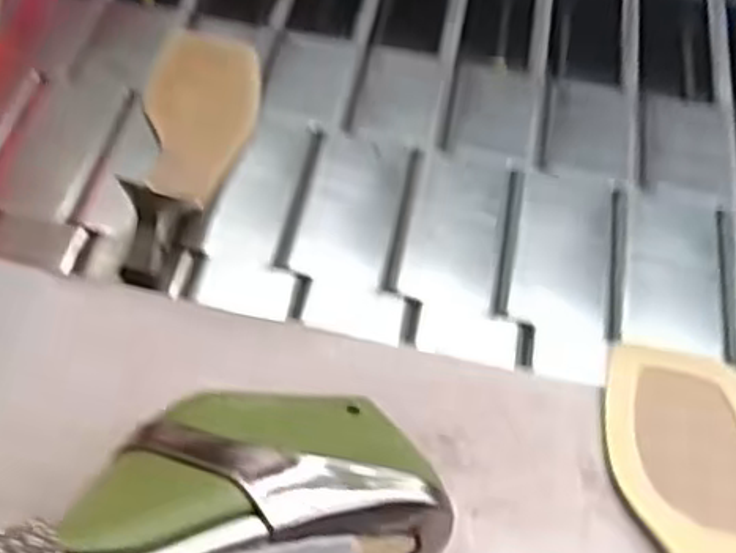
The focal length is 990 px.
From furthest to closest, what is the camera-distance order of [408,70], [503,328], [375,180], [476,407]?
[408,70]
[375,180]
[503,328]
[476,407]

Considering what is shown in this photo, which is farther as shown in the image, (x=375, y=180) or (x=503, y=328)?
(x=375, y=180)

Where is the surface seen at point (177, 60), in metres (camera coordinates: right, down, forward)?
(-0.133, -0.150, 0.680)

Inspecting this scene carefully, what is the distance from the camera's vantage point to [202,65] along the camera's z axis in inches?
26.70

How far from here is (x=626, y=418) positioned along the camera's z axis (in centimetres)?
47.1

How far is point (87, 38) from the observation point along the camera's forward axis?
2.322ft

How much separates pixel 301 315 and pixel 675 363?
19.2 centimetres

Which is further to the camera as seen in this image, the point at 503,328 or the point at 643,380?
the point at 503,328

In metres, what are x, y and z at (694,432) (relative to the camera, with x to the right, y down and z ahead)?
(0.143, 0.071, 0.469)

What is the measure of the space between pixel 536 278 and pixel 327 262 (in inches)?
4.80

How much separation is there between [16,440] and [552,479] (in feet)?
0.788

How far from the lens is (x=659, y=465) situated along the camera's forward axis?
45.6 centimetres

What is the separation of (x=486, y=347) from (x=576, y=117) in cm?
21.9

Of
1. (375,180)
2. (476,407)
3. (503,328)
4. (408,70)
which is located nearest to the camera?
(476,407)

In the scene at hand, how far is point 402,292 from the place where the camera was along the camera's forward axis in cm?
57.9

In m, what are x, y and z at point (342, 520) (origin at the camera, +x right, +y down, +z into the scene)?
(-0.010, 0.090, 0.363)

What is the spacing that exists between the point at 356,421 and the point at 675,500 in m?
0.140

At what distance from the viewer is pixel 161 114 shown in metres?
0.642

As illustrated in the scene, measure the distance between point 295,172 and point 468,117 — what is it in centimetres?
13.4

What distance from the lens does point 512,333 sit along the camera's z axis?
0.571 metres

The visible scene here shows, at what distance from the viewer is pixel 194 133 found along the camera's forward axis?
635 millimetres

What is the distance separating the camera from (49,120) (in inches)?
24.84

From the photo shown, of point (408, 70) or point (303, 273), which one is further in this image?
point (408, 70)
